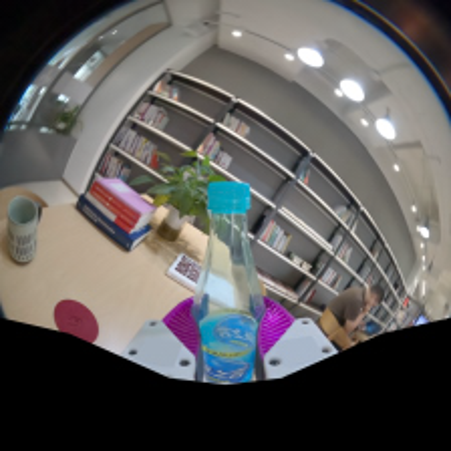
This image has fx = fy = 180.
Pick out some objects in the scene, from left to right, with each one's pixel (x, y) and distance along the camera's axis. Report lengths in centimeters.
red book: [97, 190], 41.7 cm
pink book: [115, 188], 46.4 cm
red book: [125, 222], 43.9 cm
blue book: [127, 240], 43.4 cm
green potted plant: [184, 190], 56.5 cm
white QR code card: [186, 270], 54.0 cm
bookshelf: [337, 246], 208.6 cm

